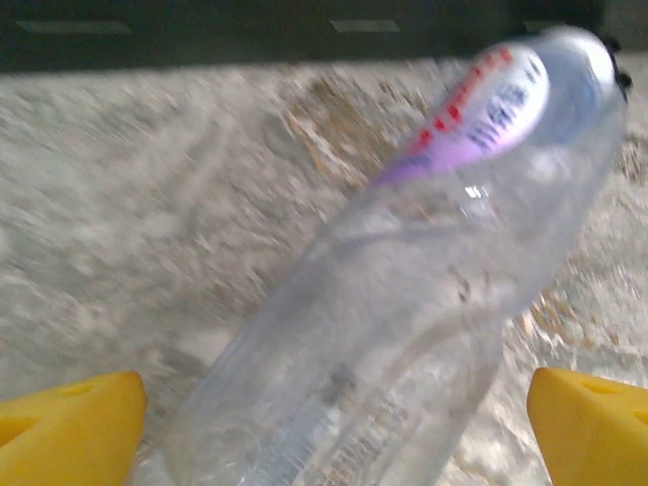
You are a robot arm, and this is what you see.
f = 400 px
Identify whichever of the spot at pixel (629, 209) and the spot at pixel (506, 317) lies farther from the camera.
=> That's the spot at pixel (629, 209).
Let me check the distance from the spot at pixel (143, 366) to the spot at pixel (629, 209). Answer in m.
=> They're about 0.211 metres apart.
What's the z-distance of the spot at pixel (143, 366) from the camera in m?
=> Maybe 0.107 metres.
What is the depth value of the spot at pixel (245, 358) in m?
=> Estimated at 0.115 metres.
What's the camera depth reading for the spot at pixel (151, 107) in m?
=> 0.119 metres from the camera.
Let me know the depth of the spot at pixel (278, 269). Answer in m.
=> It's roughly 0.124 metres from the lens.
distance camera the spot at pixel (125, 180)
Answer in m.
=> 0.114 metres, roughly.
